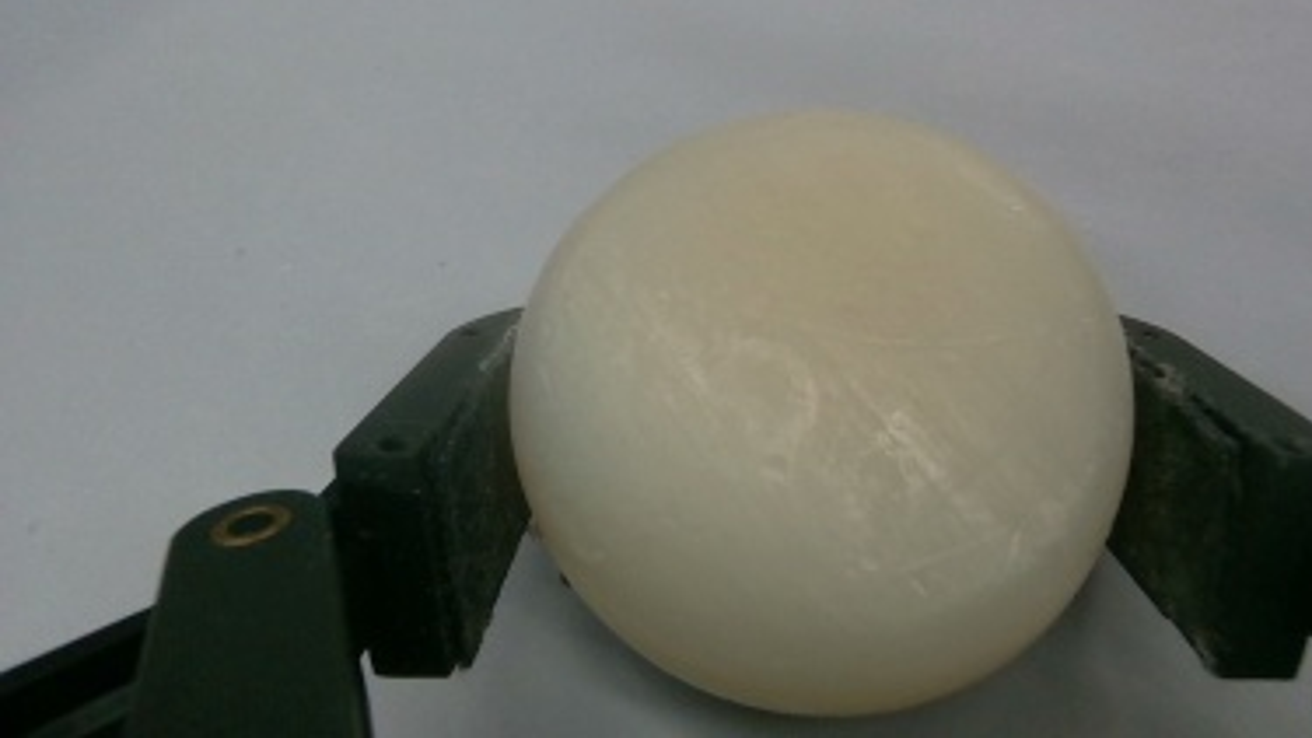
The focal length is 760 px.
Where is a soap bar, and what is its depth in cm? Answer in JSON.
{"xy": [820, 396], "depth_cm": 7.0}
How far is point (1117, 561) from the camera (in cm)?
8.4
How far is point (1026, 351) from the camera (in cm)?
7.3
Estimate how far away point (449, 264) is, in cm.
12.4
